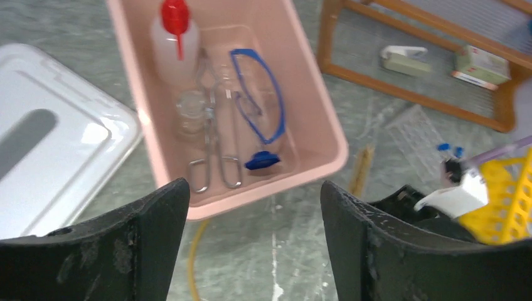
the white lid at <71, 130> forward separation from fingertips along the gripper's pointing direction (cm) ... 16.8
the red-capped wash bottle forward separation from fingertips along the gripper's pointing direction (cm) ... 21.9
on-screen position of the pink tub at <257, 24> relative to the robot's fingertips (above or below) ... above
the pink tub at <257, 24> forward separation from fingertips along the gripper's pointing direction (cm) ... 34.1
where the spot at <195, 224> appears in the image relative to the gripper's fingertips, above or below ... below
